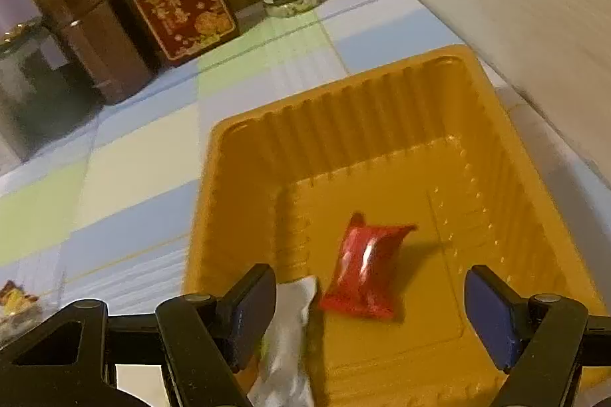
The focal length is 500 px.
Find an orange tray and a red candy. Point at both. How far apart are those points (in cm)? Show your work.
Orange tray: pixel (517, 161), depth ≈ 27.5 cm
Red candy: pixel (367, 271), depth ≈ 29.5 cm
Difference in the image plane ≈ 10.8 cm
Depth difference = 29.5 - 27.5 = 2.0 cm
Total distance = √(difference in the image plane² + depth difference²) = √(10.8² + 2.0²) = 11.0 cm
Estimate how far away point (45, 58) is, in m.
0.59
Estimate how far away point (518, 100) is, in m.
0.42
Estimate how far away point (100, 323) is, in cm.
7.6
